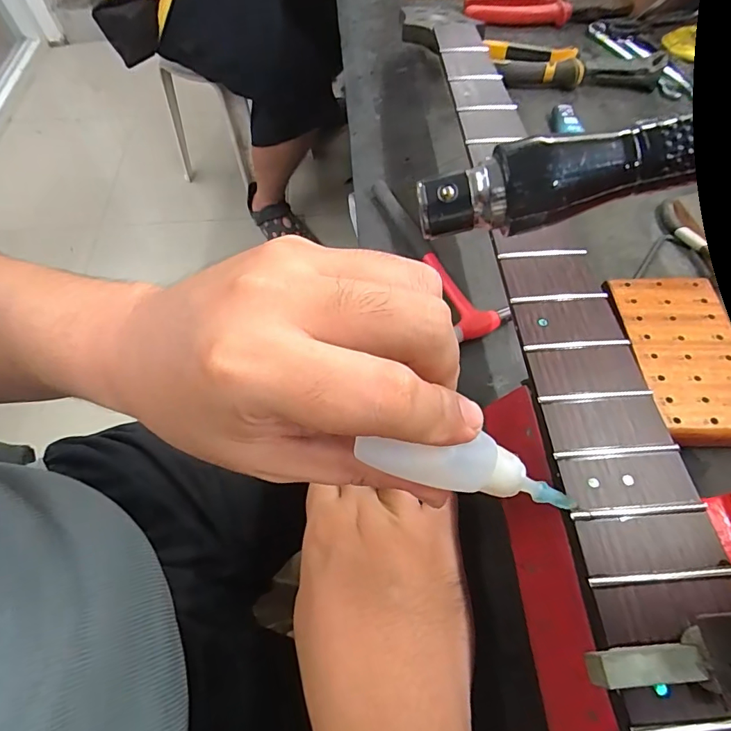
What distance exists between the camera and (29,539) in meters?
0.286

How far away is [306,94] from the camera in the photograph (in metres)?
1.131

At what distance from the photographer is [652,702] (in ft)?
0.498

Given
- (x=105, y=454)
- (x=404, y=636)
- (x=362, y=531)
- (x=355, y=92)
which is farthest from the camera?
(x=355, y=92)

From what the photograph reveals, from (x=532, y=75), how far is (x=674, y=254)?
0.265 meters

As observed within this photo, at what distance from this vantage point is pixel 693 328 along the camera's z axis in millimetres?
307

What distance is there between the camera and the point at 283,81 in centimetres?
111.3

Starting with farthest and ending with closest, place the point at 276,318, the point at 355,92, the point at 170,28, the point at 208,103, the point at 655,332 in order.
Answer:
1. the point at 208,103
2. the point at 170,28
3. the point at 355,92
4. the point at 655,332
5. the point at 276,318

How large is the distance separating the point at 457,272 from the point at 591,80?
0.329m

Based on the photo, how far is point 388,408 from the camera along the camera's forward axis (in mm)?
123

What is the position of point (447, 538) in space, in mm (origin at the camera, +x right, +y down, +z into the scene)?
(43, 92, 242)

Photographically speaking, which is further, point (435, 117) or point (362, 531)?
point (435, 117)

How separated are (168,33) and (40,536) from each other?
1156 millimetres

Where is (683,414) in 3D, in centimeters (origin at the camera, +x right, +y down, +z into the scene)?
(19.3, 3.0, 27.5)

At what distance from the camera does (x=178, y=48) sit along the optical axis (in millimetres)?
1039

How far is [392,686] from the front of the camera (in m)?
0.194

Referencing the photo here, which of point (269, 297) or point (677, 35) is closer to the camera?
point (269, 297)

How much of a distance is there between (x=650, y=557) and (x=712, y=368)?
6.94 inches

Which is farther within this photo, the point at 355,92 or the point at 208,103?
the point at 208,103

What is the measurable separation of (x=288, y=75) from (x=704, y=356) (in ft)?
3.766

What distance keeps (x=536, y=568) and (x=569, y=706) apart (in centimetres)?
4.8

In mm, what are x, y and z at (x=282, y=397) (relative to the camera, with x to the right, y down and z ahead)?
(-23, 9, 127)

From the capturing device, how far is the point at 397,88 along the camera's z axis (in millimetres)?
508
